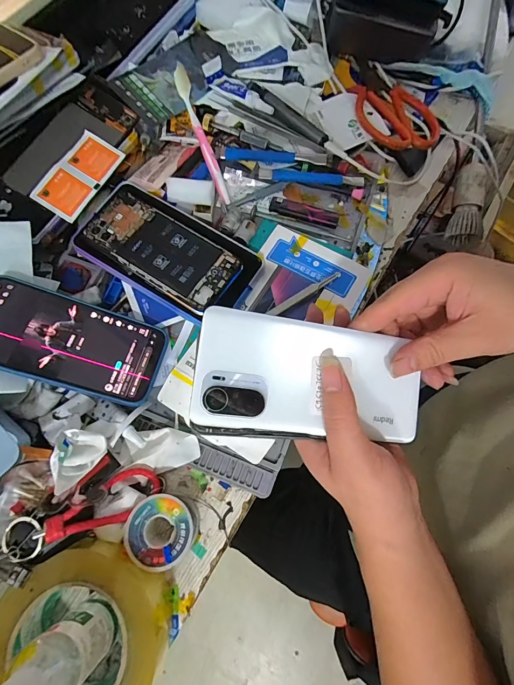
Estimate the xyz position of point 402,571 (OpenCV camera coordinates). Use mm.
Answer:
(93, 146, 210)

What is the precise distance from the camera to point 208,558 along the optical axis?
11.18 inches

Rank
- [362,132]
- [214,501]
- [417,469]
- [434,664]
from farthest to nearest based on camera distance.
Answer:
[362,132]
[417,469]
[214,501]
[434,664]

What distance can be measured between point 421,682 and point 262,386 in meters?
0.21

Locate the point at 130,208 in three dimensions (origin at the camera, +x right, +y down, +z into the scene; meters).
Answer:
(-0.133, -0.141, 0.347)

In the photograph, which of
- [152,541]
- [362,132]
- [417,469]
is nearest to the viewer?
[152,541]

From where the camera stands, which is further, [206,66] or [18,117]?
[206,66]

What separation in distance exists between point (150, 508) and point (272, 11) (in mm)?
613

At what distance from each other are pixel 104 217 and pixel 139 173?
7.8 centimetres

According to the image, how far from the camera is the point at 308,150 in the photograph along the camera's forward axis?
1.302 ft

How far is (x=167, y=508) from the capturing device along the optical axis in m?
0.27

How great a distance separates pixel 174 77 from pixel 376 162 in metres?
0.27

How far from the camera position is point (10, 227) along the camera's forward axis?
12.52 inches

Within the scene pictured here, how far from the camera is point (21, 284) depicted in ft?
0.99

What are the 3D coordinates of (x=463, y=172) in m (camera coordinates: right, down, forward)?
(0.278, -0.230, 0.442)

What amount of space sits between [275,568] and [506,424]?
451 millimetres

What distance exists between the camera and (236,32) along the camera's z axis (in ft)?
1.45

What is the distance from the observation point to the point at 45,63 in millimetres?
321

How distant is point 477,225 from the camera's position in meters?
0.43

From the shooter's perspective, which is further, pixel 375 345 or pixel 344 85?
pixel 344 85

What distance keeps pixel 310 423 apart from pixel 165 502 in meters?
0.14

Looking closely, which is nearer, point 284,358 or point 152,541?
point 284,358

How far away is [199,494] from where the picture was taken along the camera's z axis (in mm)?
300
